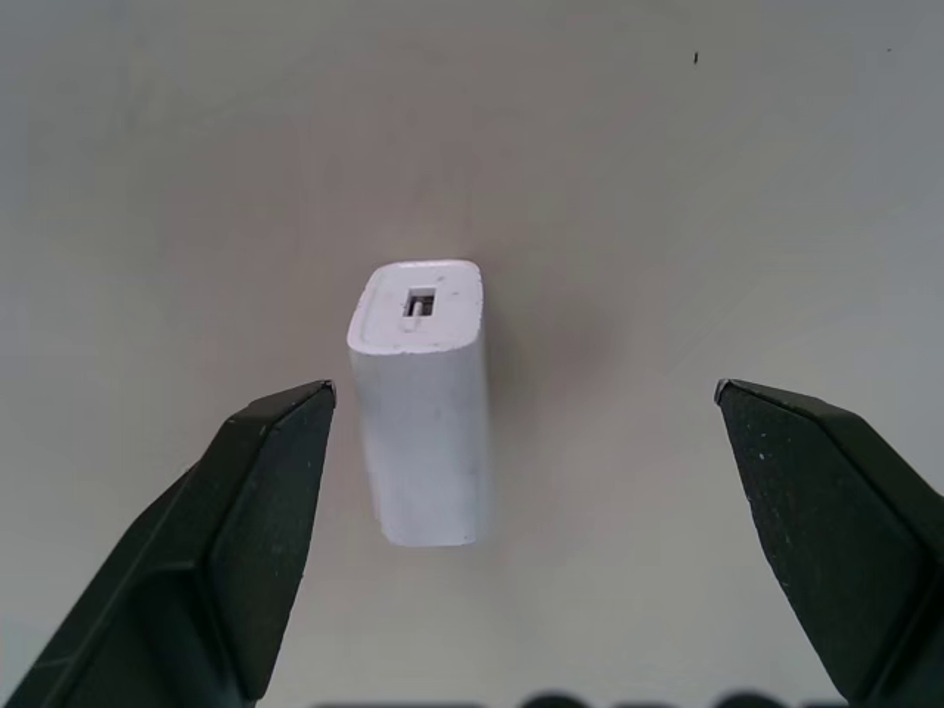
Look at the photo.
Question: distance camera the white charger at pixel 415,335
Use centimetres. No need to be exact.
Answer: about 10 cm

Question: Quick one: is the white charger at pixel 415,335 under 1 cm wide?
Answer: no

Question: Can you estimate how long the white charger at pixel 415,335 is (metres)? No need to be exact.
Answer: about 0.06 m

